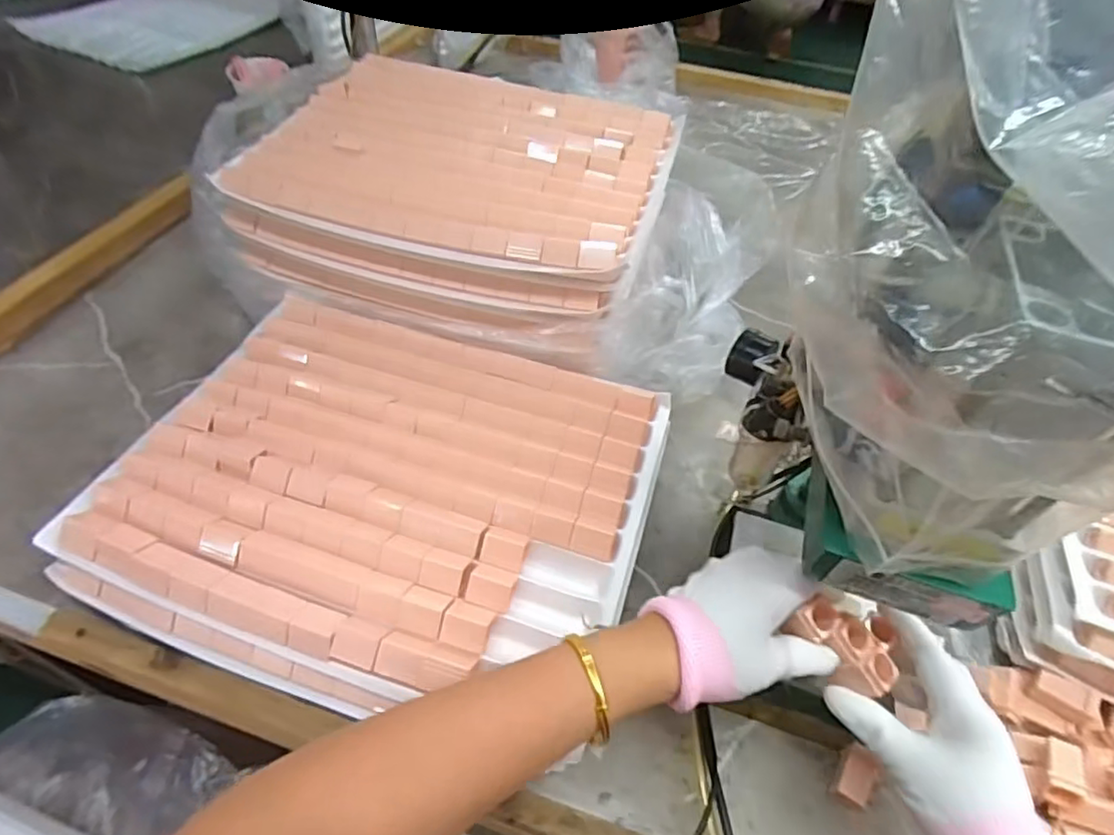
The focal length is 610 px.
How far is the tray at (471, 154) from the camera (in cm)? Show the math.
Edges: (216, 169), (632, 251)
Real size ≈ 41.8 cm
Size in the image = √((632 − 216)² + (251 − 169)²) = 424 px
Depth = focal length × real size / size in the image = 610 × 41.8 / 424 = 60.1 cm
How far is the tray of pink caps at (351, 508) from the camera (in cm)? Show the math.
Edges: (91, 484), (616, 620)
Real size ≈ 42.7 cm
Size in the image = √((616 − 91)² + (620 − 484)²) = 542 px
Depth = focal length × real size / size in the image = 610 × 42.7 / 542 = 48.1 cm
